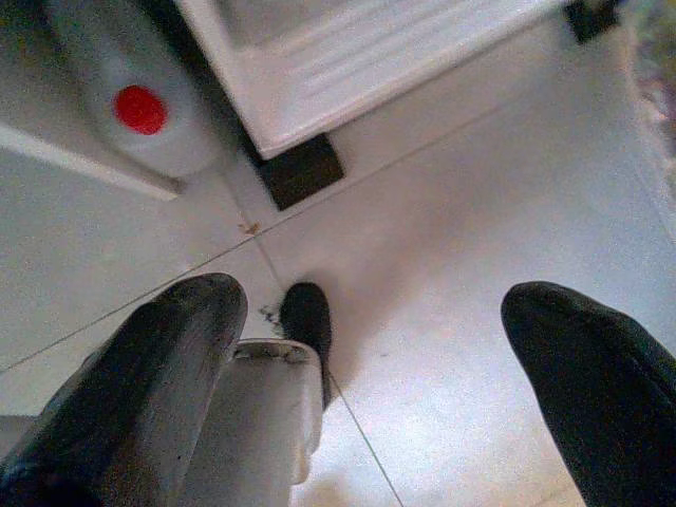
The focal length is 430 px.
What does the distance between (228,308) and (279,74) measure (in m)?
0.47

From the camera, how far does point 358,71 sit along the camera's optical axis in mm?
523

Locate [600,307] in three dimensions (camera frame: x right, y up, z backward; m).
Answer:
(0.049, -0.011, -0.079)

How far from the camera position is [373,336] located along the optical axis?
642 millimetres

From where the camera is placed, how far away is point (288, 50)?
508 millimetres

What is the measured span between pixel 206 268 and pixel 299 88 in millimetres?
289

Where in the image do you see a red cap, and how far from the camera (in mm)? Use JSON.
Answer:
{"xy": [144, 106], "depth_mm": 378}

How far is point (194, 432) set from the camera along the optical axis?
0.08m

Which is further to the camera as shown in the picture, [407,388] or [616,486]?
[407,388]

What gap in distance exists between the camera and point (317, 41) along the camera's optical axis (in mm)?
513

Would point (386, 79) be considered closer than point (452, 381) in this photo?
Yes

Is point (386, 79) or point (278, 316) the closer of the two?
point (386, 79)

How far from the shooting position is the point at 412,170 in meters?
0.64

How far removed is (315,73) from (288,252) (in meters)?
0.25

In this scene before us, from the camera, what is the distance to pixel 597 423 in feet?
0.23

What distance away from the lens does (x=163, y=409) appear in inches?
2.53

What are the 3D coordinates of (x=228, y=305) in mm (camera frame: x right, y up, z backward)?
(-25, -13, -97)

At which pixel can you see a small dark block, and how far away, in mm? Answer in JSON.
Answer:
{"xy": [302, 168], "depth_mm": 581}

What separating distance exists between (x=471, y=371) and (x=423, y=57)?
1.488 ft
